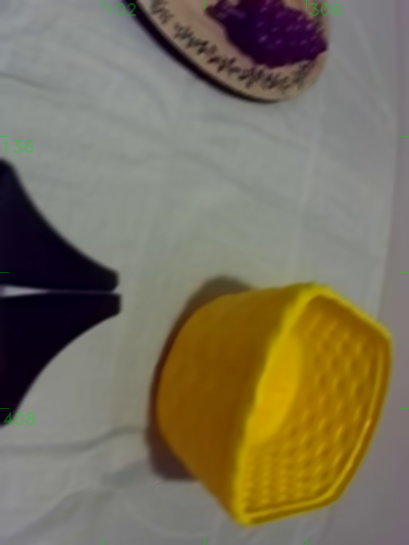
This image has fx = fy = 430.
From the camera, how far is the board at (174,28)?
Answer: Approximately 28.7 cm.
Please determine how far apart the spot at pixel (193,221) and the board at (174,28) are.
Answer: Approximately 15.6 cm.
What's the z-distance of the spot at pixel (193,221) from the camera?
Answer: Approximately 33.3 cm.
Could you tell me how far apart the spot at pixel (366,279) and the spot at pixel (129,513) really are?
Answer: Approximately 41.8 cm.
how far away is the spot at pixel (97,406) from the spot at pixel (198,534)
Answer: Approximately 20.3 cm.
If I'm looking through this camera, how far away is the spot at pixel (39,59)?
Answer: Approximately 23.3 cm.
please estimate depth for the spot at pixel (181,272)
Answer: Approximately 33.0 cm.
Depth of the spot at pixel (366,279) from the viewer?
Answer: Approximately 54.7 cm.
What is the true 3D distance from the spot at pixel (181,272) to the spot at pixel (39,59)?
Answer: Approximately 19.1 cm.
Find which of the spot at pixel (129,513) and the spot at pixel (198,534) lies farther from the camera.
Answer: The spot at pixel (198,534).
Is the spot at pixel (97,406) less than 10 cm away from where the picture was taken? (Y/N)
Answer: N.
